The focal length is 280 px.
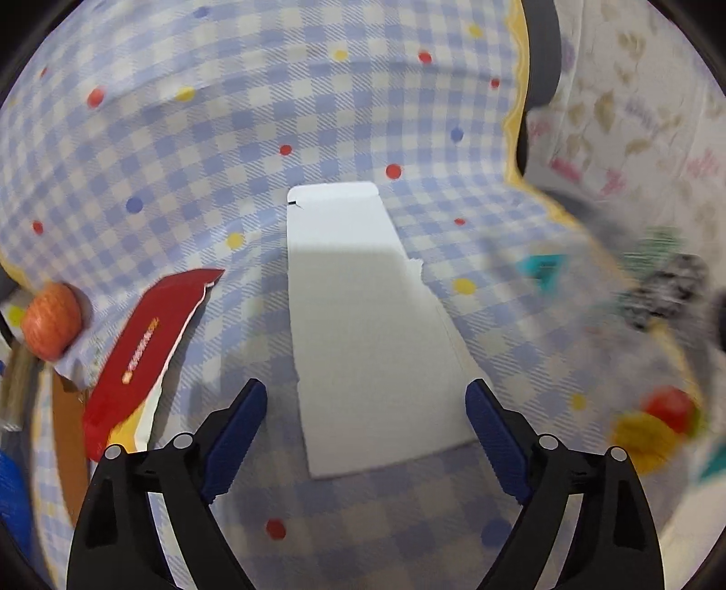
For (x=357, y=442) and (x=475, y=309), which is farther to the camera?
(x=475, y=309)

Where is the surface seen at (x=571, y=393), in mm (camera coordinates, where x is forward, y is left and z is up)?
(117, -112, -46)

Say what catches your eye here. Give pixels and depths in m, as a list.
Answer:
- checked blue cloth (318,114): 0.169 m
- torn red wrapper (150,345): 0.133 m
- flat white card (363,318): 0.145 m

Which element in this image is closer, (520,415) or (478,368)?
(520,415)

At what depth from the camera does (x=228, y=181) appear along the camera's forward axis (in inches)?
7.15

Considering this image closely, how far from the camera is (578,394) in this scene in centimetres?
11.6

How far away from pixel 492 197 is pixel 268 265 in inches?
8.41

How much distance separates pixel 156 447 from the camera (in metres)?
0.099

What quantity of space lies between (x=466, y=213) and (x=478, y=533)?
0.749 ft

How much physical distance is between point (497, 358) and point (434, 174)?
190mm

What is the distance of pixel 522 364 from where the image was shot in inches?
5.15

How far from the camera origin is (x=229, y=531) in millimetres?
78

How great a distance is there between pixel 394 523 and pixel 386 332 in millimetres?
90

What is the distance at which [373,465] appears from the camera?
0.101m

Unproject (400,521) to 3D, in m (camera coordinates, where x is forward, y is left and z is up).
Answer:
(0.085, -0.014, -0.082)

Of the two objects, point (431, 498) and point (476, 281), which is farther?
point (476, 281)

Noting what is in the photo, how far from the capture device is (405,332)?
5.55 inches

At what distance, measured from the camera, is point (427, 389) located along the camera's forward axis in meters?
0.122
